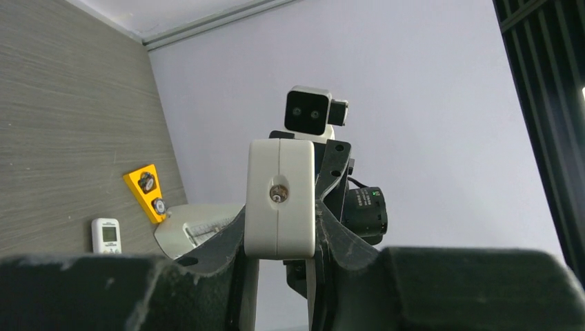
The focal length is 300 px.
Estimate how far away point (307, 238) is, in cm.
7.9
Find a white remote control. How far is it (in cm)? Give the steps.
Position in the image: (104, 225)
Edges: (92, 235), (119, 235)
Size in the image = 119 - 92 = 27 px
True size ≈ 4.4 cm
Depth = focal length × true size / size in the image = 300 × 4.4 / 27 = 48.9 cm
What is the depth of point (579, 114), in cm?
192.4
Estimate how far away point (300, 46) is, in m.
0.82
